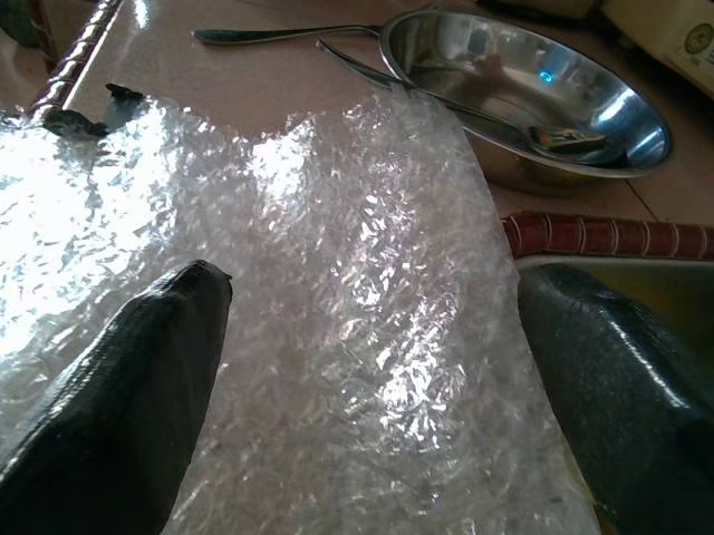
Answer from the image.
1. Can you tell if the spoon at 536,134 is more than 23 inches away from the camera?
no
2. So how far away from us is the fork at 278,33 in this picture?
10.8 inches
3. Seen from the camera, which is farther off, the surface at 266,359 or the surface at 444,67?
the surface at 444,67
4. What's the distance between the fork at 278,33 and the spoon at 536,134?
6.6 inches
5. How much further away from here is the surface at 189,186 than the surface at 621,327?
2.7 inches
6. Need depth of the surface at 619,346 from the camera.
2.6 inches
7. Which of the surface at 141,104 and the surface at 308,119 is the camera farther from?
the surface at 141,104
